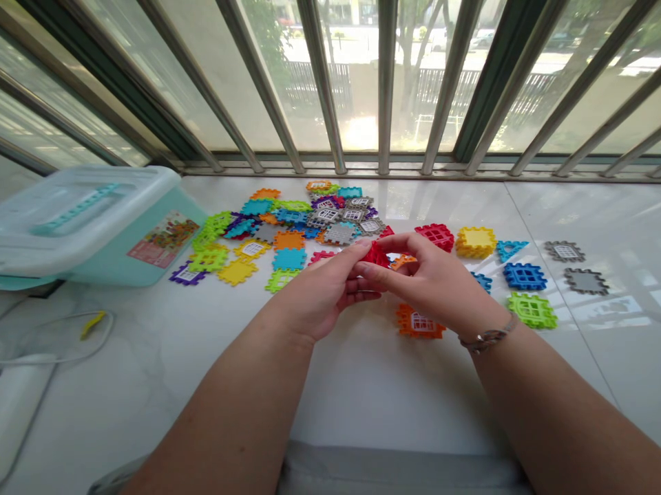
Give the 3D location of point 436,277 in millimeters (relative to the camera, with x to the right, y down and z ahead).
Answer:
(97, 36, 180)

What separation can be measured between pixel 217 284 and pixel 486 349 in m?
0.379

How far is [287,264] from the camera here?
1.208 feet

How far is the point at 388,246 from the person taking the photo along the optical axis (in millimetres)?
245

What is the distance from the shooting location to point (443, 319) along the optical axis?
0.547 feet

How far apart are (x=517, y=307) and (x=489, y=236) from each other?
5.69 inches

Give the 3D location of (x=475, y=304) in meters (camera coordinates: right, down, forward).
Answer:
(0.122, 0.064, 0.158)

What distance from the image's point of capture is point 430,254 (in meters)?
0.197

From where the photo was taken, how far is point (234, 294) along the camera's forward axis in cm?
36.2

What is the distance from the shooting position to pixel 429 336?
23.4cm

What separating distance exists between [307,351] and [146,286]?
32.9 cm

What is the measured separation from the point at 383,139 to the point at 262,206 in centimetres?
29.2

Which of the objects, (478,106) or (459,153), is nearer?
(478,106)

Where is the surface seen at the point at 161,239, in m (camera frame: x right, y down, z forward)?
(-0.256, -0.016, 0.396)

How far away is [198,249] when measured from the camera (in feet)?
1.381

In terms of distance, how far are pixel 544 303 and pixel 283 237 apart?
42.5cm

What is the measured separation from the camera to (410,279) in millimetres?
187

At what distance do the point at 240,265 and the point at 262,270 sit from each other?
42mm

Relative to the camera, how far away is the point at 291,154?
0.494m
